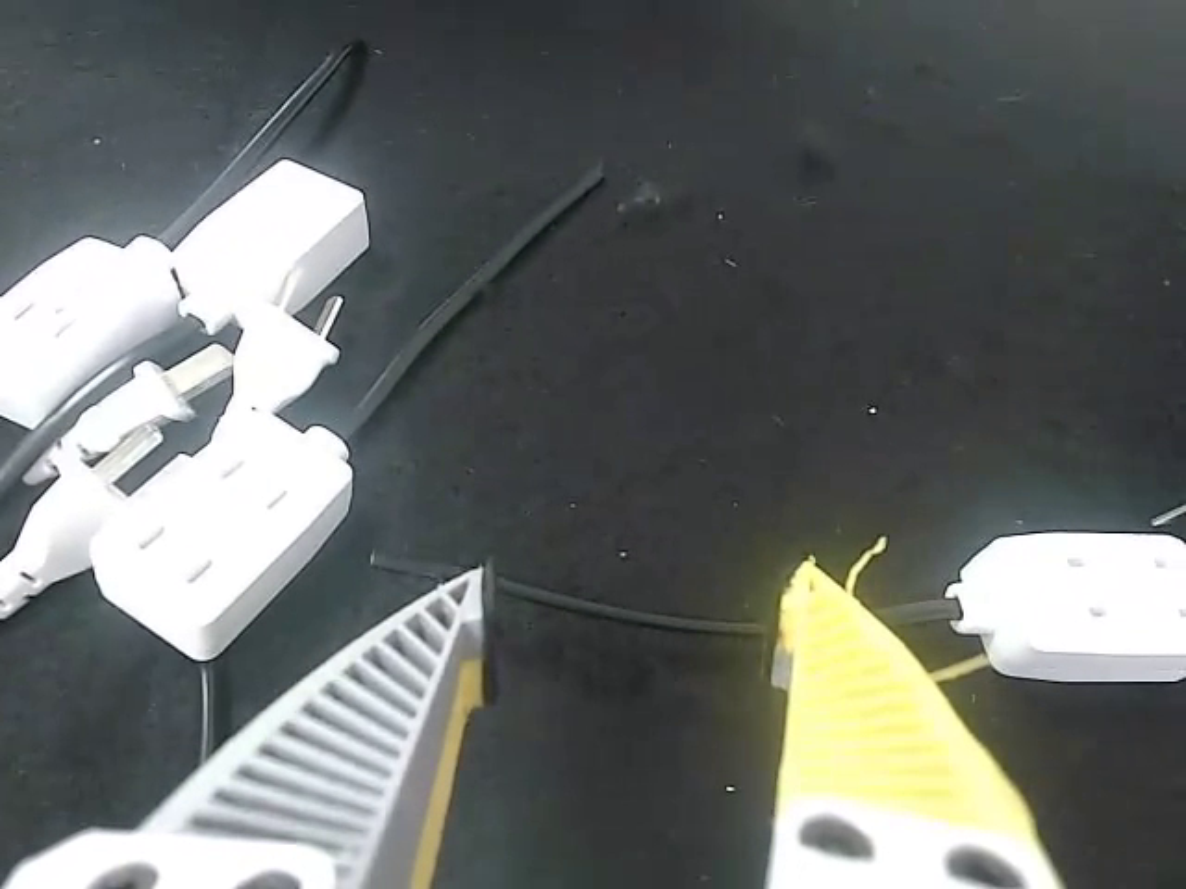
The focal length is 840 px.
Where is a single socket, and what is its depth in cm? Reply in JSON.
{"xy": [1085, 601], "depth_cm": 18.3}
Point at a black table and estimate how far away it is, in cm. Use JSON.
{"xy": [834, 223], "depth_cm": 27.2}
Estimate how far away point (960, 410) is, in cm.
23.3
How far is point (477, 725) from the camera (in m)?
0.177
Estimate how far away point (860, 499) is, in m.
0.215
